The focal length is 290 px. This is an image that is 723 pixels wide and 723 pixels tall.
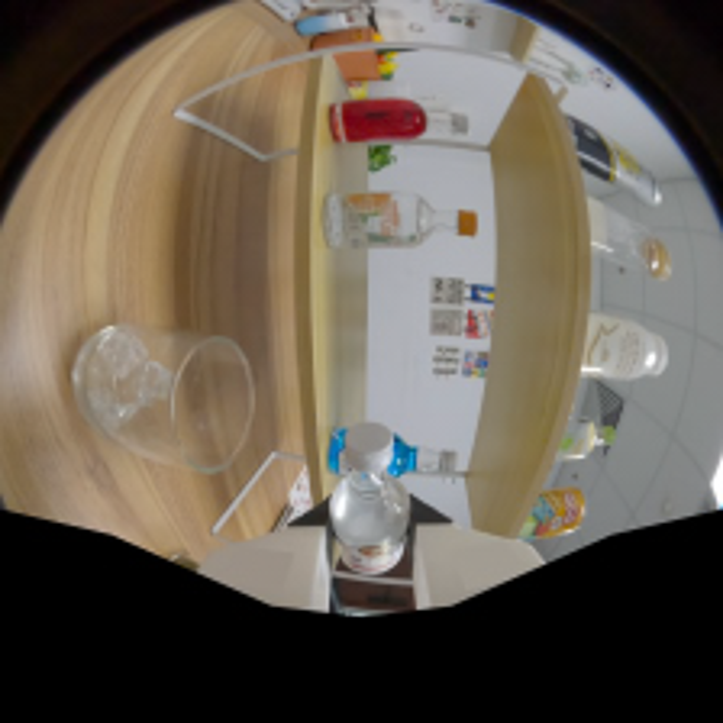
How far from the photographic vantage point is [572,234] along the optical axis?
0.398 feet

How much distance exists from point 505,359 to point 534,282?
99 mm

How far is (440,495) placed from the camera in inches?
94.48

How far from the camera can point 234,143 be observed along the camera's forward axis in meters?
0.24

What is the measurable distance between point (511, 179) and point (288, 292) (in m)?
0.39

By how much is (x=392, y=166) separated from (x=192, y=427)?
2.14 metres

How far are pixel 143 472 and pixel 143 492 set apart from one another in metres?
0.02

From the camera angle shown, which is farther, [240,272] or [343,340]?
[240,272]

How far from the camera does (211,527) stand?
26.8 cm

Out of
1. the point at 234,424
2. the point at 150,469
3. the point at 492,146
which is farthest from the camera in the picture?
the point at 492,146

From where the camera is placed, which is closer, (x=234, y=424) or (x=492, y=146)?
(x=234, y=424)

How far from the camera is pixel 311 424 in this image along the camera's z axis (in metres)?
0.18

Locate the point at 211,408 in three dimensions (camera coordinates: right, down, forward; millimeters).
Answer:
(-85, 26, 143)

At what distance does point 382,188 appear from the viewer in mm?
1728

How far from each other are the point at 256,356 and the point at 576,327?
0.38 meters

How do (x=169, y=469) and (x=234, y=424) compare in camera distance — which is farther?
(x=169, y=469)

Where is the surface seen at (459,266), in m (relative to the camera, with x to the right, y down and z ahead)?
(0.683, -0.677, 1.801)

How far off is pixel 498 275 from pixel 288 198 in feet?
1.20

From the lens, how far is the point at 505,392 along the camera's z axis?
0.27m

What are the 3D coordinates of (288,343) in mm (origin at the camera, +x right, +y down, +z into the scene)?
(-130, -35, 493)

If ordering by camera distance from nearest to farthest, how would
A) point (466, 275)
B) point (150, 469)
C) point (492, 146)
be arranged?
point (150, 469) < point (492, 146) < point (466, 275)

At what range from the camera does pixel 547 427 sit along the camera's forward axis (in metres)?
0.16

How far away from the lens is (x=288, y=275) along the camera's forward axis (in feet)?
1.53
